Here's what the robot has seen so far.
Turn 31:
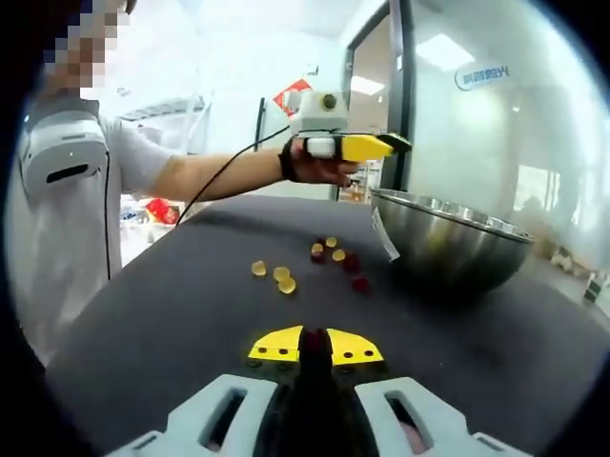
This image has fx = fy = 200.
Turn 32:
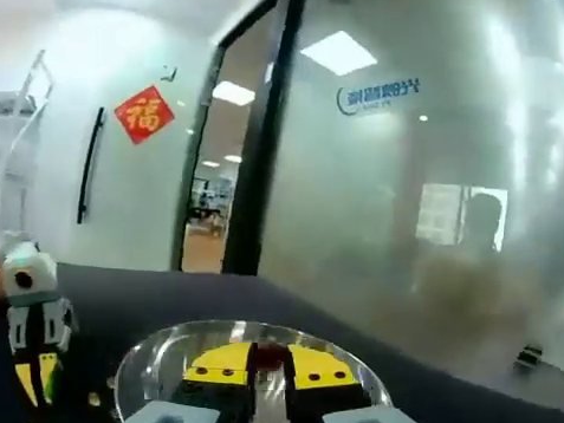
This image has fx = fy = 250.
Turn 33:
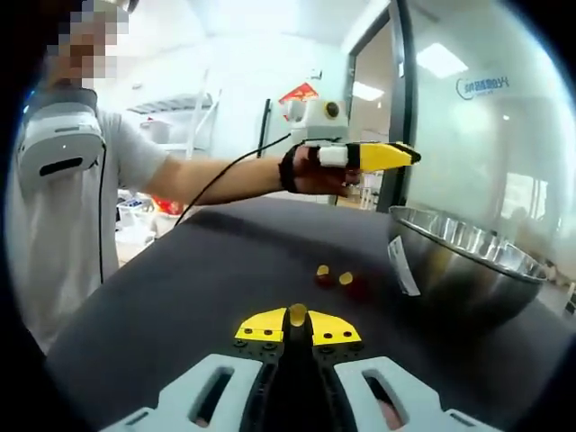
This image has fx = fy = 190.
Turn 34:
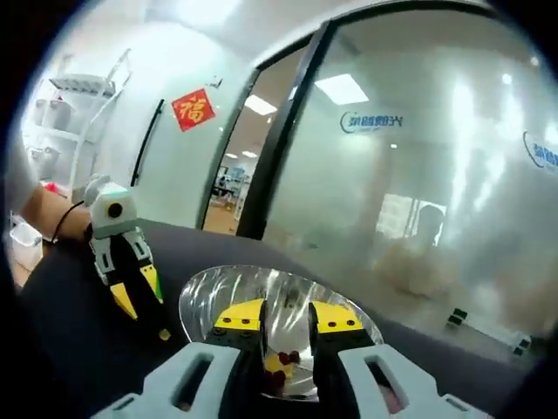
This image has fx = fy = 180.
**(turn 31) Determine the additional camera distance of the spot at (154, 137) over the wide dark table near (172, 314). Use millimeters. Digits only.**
1201

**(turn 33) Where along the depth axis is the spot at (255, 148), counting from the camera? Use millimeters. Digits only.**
1688

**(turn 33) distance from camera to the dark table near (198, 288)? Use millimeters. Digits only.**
148

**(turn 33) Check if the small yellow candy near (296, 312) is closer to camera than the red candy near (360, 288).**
yes

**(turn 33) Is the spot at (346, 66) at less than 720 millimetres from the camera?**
no

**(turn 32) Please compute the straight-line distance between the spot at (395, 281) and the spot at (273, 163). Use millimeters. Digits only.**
561

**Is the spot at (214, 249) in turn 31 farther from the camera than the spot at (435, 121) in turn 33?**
no

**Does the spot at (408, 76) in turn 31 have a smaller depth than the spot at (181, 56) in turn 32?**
yes

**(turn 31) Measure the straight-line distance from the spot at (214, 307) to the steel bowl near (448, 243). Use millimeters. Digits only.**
177

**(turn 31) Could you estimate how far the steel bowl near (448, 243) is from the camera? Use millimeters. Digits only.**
124

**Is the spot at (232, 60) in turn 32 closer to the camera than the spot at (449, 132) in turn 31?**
no

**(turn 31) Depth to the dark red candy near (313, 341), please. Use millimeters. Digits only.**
104

